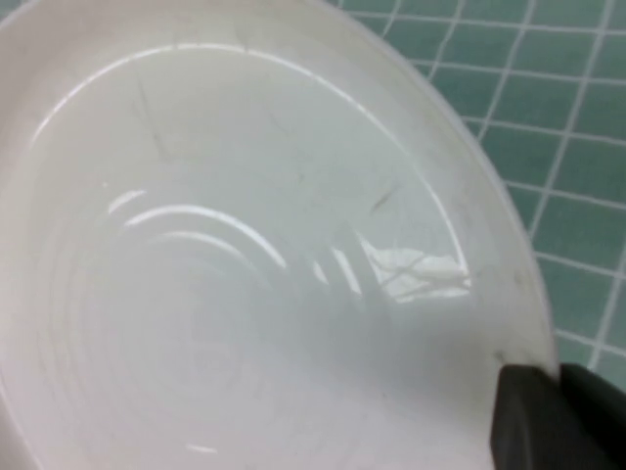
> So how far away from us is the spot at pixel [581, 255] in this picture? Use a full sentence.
The spot at pixel [581, 255] has a depth from the camera of 32.7cm.
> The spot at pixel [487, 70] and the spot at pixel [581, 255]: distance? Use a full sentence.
Between the spot at pixel [487, 70] and the spot at pixel [581, 255], the distance is 14.5cm.
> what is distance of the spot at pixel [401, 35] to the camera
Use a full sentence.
From where the picture was taken, the spot at pixel [401, 35] is about 43.8cm away.
